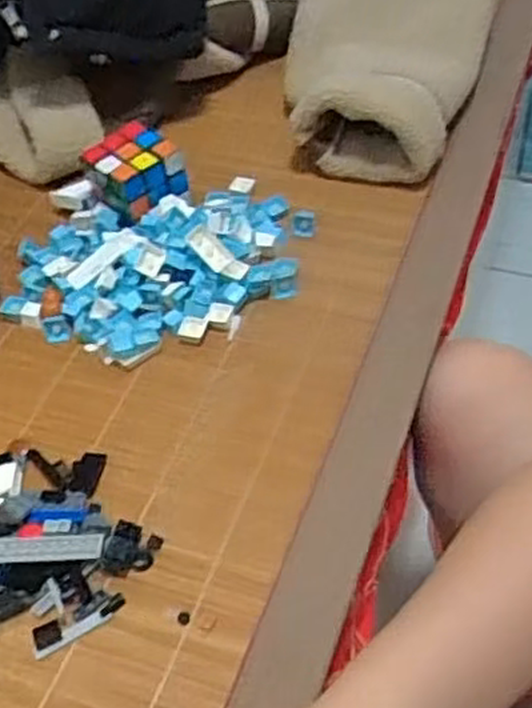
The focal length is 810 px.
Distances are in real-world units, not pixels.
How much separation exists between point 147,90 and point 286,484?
451 mm

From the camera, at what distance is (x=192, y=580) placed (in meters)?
0.489

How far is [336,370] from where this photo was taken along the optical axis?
58.0cm

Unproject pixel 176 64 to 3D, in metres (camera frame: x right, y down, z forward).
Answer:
(-0.082, -0.269, 0.783)

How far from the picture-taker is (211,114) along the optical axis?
79.8 centimetres

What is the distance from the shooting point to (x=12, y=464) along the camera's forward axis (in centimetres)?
54.8

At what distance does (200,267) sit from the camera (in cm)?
63.8

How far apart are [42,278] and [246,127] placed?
0.251 meters

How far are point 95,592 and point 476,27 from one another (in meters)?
0.698

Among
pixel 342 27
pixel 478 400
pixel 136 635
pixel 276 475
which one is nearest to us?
pixel 136 635

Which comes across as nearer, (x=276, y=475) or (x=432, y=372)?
(x=276, y=475)

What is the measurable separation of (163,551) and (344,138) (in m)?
0.385

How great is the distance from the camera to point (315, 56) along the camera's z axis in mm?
788

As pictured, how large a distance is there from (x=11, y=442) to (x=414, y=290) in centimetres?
31.5

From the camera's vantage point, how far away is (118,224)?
2.265 ft

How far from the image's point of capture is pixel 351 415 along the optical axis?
0.553 meters

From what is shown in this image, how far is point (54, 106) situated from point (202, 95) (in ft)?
0.479

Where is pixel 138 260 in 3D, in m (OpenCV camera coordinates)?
(-0.099, -0.072, 0.646)

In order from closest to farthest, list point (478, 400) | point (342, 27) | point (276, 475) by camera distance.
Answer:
point (276, 475) < point (478, 400) < point (342, 27)

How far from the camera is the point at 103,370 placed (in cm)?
60.6

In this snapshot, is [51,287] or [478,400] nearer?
[478,400]

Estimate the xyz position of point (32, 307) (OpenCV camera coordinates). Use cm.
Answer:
(-17.8, -3.5, 64.2)
